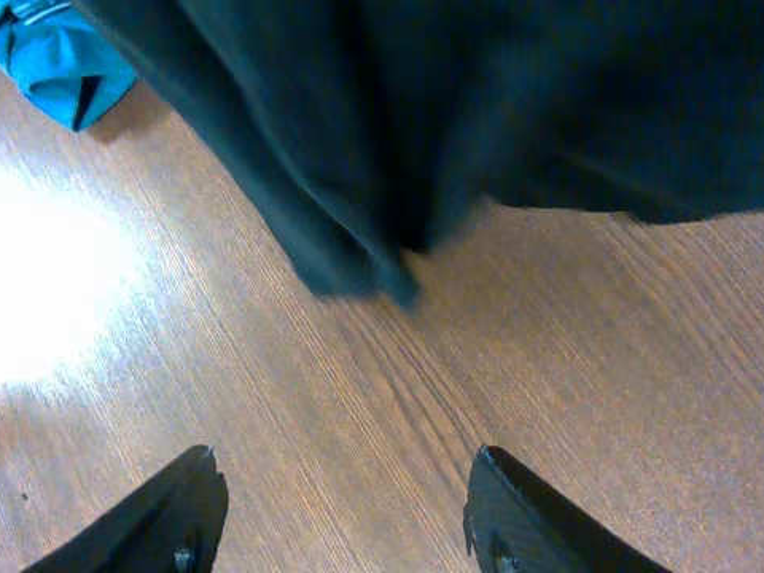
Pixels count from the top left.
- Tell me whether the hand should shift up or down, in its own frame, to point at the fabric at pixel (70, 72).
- Up.
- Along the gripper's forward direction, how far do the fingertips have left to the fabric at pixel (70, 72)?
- About 32.5 centimeters.
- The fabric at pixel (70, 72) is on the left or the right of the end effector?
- Left.
